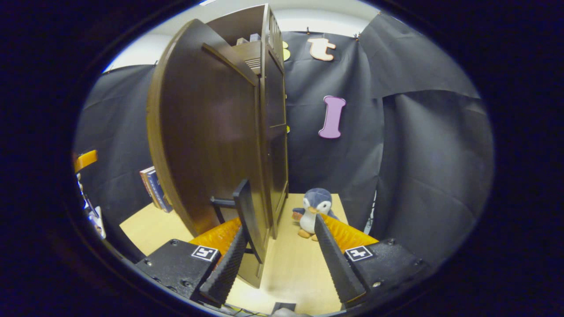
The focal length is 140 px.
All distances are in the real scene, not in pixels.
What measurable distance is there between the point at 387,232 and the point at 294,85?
4.081 ft

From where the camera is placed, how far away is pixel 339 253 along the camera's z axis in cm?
7.0

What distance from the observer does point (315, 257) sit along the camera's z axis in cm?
35.3

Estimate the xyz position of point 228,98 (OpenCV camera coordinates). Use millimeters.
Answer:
(-73, -97, 164)

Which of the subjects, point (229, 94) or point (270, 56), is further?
point (270, 56)

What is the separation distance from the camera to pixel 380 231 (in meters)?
0.715

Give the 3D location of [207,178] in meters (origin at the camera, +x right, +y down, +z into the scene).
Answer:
(-0.078, 0.019, 0.130)

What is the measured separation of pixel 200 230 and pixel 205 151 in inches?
3.57

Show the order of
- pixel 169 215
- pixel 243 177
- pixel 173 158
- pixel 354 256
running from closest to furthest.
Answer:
pixel 354 256
pixel 173 158
pixel 243 177
pixel 169 215

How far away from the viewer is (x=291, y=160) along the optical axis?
3.072ft

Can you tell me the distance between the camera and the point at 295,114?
83.7cm

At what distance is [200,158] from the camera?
4.67 inches

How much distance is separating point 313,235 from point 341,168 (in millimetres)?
624

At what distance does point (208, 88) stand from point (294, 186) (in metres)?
0.949

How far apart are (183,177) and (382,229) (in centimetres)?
110.8

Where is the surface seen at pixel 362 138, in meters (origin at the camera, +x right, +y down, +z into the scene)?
(0.558, -0.189, 0.859)

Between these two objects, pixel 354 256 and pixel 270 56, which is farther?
pixel 270 56

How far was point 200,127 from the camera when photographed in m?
0.116

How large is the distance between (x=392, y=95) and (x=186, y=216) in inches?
39.56

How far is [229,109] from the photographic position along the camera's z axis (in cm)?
17.1

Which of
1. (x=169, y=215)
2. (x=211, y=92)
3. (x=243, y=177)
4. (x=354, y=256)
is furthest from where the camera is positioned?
(x=169, y=215)

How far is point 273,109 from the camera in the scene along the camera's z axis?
0.373 meters

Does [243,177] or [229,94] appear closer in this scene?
[229,94]
